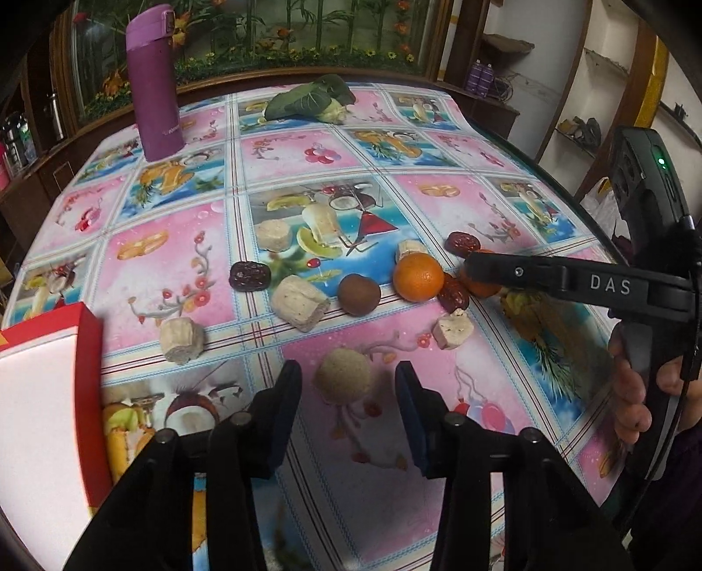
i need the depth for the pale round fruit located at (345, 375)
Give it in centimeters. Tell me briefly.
Close to 12.3 centimetres.

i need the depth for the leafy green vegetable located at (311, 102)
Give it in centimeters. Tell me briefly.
Close to 32.1 centimetres.

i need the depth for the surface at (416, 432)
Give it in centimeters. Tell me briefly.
Close to 8.1 centimetres.

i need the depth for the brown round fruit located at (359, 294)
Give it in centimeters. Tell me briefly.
Close to 14.7 centimetres.

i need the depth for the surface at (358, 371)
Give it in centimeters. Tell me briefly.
Close to 12.5 centimetres.

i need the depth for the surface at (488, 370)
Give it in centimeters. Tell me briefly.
Close to 14.7 centimetres.

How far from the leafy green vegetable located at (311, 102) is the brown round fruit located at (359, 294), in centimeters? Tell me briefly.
Estimated: 33.8 centimetres.

